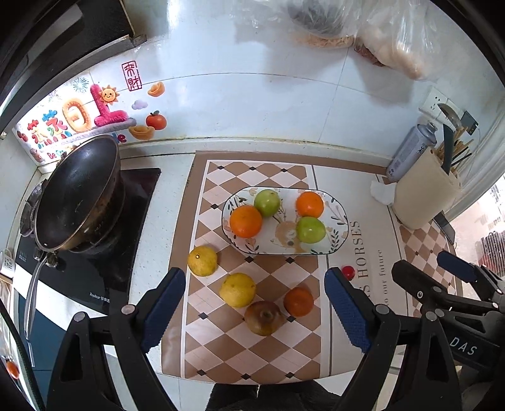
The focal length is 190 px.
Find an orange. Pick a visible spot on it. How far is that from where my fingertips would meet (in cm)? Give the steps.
Where the fingertips would meet: at (253, 265), depth ≈ 13.1 cm
Orange: at (246, 220), depth ≈ 35.9 cm
Forward = object depth − fingertip depth = 35.9 − 13.1 = 22.8 cm
Right of the fingertips ≈ -1.4 cm
Down from the fingertips ≈ -2.4 cm
Straight-line distance = √(forward² + right² + down²) = √(22.8² + (-1.4)² + (-2.4)²) = 23.0 cm
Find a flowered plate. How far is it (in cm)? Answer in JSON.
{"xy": [276, 239], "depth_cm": 39.7}
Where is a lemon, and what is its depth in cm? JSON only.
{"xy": [237, 291], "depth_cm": 29.8}
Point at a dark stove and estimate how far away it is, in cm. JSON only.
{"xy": [95, 279], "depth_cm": 32.6}
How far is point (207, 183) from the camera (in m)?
0.470
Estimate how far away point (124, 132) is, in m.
0.442
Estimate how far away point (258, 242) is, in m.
0.392
